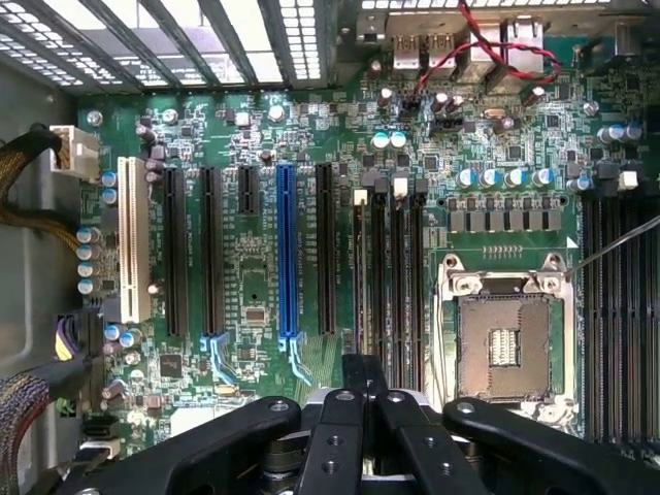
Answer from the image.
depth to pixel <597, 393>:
21.7 centimetres
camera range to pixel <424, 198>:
20.6 centimetres
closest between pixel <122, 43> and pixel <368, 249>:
Pixel <122, 43>
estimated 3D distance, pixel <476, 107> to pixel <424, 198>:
6.2 centimetres
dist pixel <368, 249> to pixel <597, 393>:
14.6 centimetres
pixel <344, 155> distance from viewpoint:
22.1 centimetres
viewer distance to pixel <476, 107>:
22.0 centimetres
